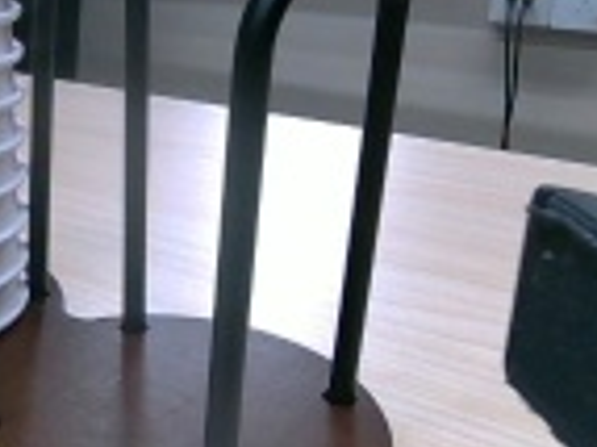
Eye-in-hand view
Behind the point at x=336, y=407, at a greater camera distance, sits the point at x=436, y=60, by 1.33 meters.
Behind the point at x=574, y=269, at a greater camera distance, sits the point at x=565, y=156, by 1.46 meters.
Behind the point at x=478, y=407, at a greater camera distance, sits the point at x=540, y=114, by 1.28 meters.
